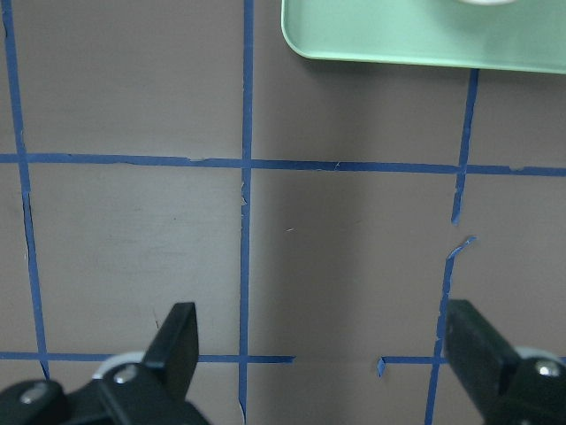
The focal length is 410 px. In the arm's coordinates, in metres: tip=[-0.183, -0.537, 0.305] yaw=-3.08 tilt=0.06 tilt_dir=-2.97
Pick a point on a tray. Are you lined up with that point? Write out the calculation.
Tray: at (519, 35)
Going straight down, the gripper lands at: (291, 191)
Offset right in the picture ≈ 0.240 m
Offset up in the picture ≈ 0.160 m
Picture right, in the arm's axes = (cos(yaw), sin(yaw)) = (cos(-3.08), sin(-3.08)) = (-0.998, -0.062)
Picture up, in the arm's axes = (-sin(yaw), cos(yaw)) = (0.062, -0.998)
Move = offset right × picture right + offset up × picture up = 0.240 × (-0.998, -0.062) + 0.160 × (0.062, -0.998) = (-0.230, -0.175) m
New position = tip + move = (-0.183, -0.537) + (-0.230, -0.175) = (-0.413, -0.712) m
Distance to move = √((-0.230)² + (-0.175)²) = 0.289 m
Lined up (within 0.02 m)? 0.289 ≥ 0.02, so no
